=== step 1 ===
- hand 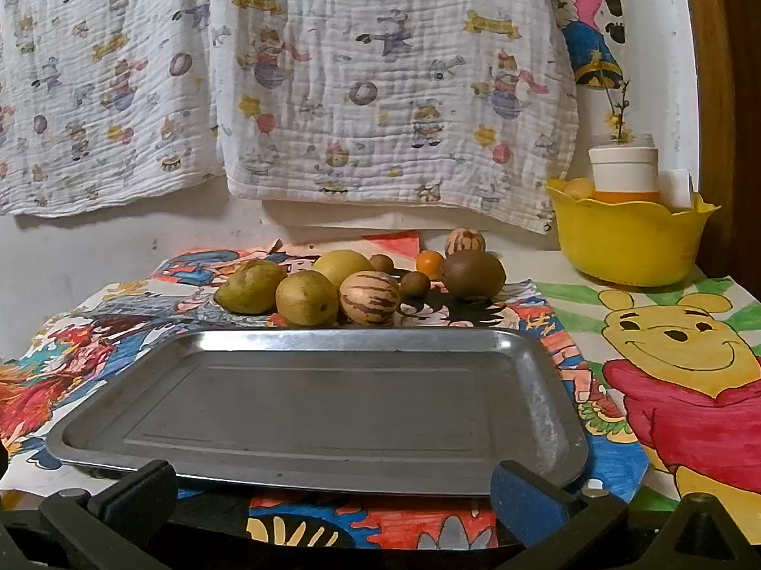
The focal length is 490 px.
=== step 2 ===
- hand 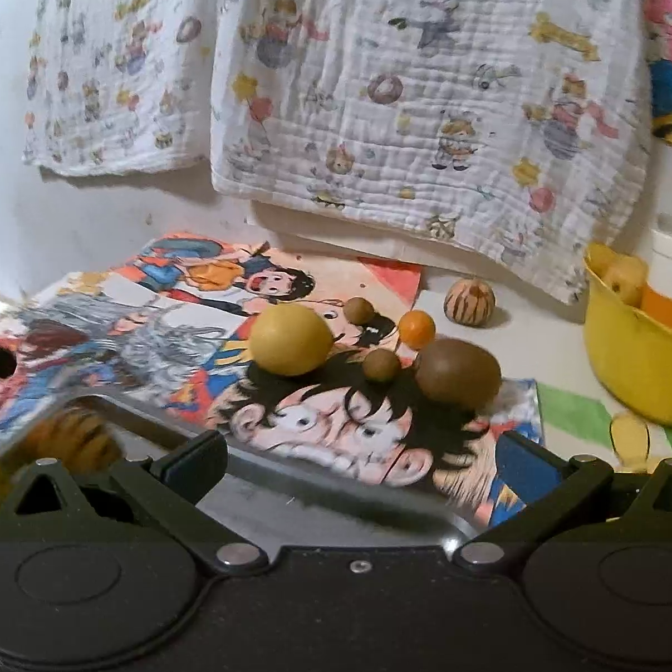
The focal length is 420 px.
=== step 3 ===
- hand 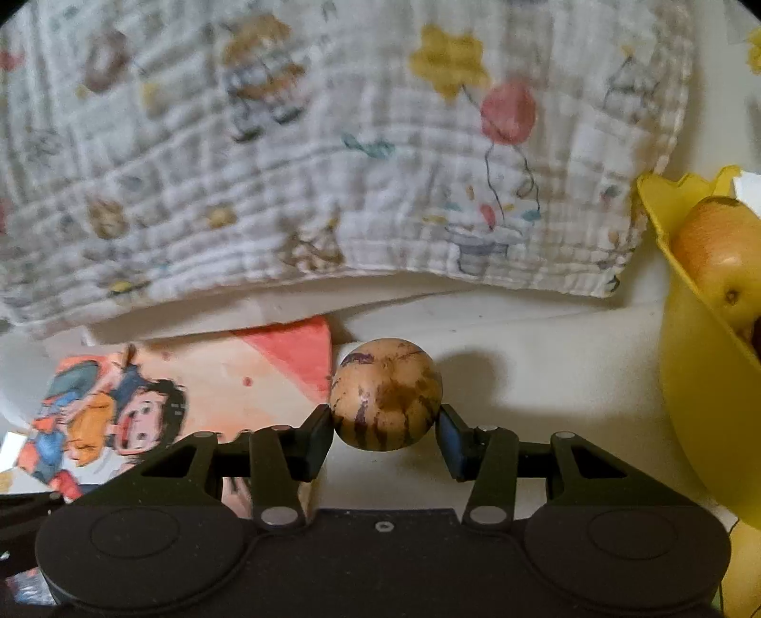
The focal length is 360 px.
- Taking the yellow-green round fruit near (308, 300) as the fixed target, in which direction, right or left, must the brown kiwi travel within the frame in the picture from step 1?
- Left.
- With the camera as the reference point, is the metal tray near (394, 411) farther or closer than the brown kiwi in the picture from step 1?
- Closer.
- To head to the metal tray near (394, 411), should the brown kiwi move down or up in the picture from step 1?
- Down.
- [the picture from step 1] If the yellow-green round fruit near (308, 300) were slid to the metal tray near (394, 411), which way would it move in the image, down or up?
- Down.
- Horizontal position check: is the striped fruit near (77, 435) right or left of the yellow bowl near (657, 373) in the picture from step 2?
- Left.
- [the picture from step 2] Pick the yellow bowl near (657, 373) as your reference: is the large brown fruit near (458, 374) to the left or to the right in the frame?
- Left.
